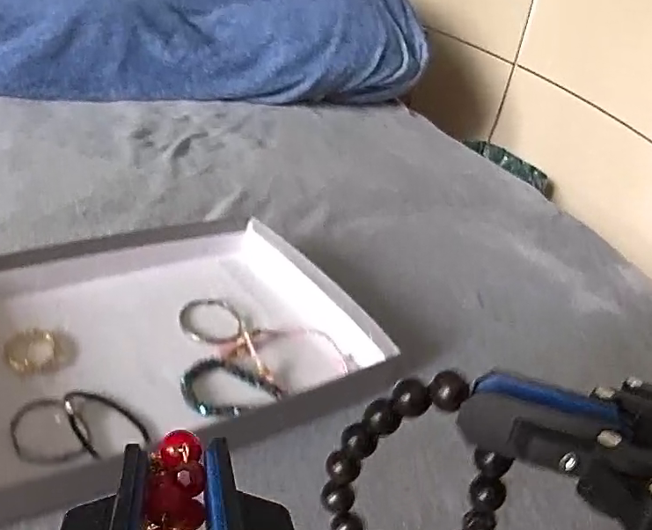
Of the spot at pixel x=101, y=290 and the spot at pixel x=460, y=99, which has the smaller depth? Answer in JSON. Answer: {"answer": "spot at pixel x=101, y=290"}
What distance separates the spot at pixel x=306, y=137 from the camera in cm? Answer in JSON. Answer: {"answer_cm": 84.9}
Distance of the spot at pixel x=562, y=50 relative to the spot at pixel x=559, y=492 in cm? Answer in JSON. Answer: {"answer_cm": 141.9}
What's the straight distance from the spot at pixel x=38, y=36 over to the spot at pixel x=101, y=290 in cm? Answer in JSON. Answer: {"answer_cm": 64.9}
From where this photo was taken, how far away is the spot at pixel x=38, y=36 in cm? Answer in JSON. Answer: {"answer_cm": 77.5}
